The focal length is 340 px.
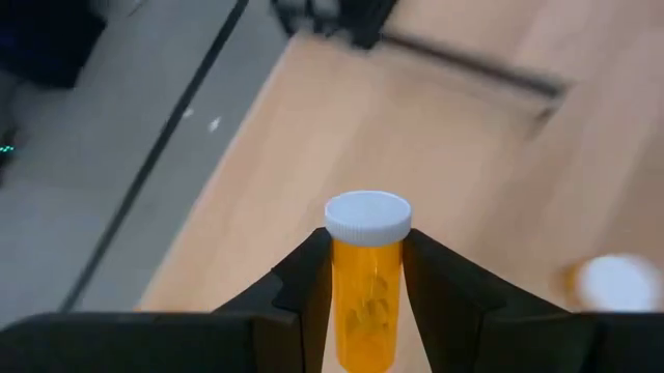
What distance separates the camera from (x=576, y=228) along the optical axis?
31.6cm

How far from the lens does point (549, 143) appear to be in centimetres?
33.9

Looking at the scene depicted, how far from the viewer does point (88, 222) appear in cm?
161.3

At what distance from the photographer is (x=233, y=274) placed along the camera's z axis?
24.5cm

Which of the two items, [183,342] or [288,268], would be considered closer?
[183,342]

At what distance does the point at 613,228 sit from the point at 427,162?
22.1 centimetres

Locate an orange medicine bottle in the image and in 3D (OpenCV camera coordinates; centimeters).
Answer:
[365, 280], at (0.9, 2.7, 10.0)

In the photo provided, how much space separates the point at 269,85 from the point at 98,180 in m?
1.780

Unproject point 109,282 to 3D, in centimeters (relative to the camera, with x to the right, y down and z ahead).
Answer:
(-101.5, 41.7, 149.9)

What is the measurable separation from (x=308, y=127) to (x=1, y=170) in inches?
97.43

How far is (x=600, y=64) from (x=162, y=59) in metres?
1.868

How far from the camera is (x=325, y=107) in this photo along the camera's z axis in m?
0.253

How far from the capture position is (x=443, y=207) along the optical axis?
0.213 meters

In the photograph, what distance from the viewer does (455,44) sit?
39.0 cm

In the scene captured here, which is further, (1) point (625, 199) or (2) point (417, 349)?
(1) point (625, 199)

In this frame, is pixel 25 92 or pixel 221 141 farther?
pixel 25 92

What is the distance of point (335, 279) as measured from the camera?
105mm

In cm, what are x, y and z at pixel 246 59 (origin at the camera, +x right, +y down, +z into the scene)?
(-40.7, -60.2, 154.4)
